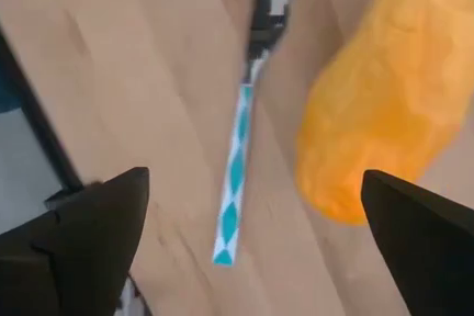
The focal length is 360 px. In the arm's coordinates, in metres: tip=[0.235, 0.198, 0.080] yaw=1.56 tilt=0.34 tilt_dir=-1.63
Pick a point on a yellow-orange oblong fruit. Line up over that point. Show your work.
Yellow-orange oblong fruit: at (396, 86)
Spot straight below the gripper: (304, 103)
Offset right in the image ≈ 0.039 m
Offset up in the image ≈ 0.022 m
Image right, in the arm's axes = (cos(yaw), sin(yaw)) = (cos(1.56), sin(1.56)) = (0.011, 1.000)
Image up, in the arm's axes = (-sin(yaw), cos(yaw)) = (-1.000, 0.011)
Move = offset right × image right + offset up × image up = 0.039 × (0.011, 1.000) + 0.022 × (-1.000, 0.011) = (-0.022, 0.039) m
Goal = tip + move = (0.235, 0.198) + (-0.022, 0.039) = (0.213, 0.237) m
Distance to move = √((-0.022)² + 0.039²) = 0.045 m
Lined up already (within 0.02 m)? 0.045 ≥ 0.02, so no
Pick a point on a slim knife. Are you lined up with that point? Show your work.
Slim knife: at (248, 109)
Spot straight below the gripper: (304, 103)
Offset right in the image ≈ -0.029 m
Offset up in the image ≈ -0.005 m
Image right, in the arm's axes = (cos(yaw), sin(yaw)) = (cos(1.56), sin(1.56)) = (0.011, 1.000)
Image up, in the arm's axes = (-sin(yaw), cos(yaw)) = (-1.000, 0.011)
Move = offset right × image right + offset up × image up = -0.029 × (0.011, 1.000) + (-0.005) × (-1.000, 0.011) = (0.005, -0.029) m
Goal = tip + move = (0.235, 0.198) + (0.005, -0.029) = (0.240, 0.169) m
Distance to move = √(0.005² + (-0.029)²) = 0.029 m
Lined up (within 0.02 m)? 0.029 ≥ 0.02, so no
